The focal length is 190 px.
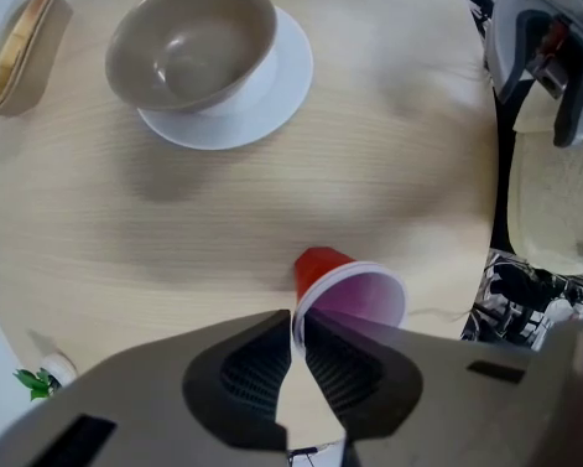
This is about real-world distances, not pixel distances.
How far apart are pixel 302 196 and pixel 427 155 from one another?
0.154 metres

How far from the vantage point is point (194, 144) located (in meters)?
0.126

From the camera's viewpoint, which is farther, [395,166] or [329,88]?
[395,166]

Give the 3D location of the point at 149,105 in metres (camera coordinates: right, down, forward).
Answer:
(-0.084, -0.073, 0.079)

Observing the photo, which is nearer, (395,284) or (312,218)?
(395,284)

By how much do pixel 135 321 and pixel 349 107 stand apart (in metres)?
0.311

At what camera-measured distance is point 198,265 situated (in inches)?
6.28

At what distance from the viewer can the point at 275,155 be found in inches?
5.82

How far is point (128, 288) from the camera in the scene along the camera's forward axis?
0.153 m

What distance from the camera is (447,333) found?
0.263m

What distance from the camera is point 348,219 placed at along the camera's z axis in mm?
173

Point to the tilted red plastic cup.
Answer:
(352, 296)

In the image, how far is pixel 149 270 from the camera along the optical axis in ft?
0.501

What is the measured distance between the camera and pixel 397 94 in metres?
0.150

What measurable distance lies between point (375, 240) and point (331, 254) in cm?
6.3

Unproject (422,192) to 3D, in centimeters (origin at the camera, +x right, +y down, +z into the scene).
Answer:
(14.7, -4.4, 18.1)

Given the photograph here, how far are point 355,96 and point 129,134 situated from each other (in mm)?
210

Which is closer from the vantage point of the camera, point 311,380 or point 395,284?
point 395,284
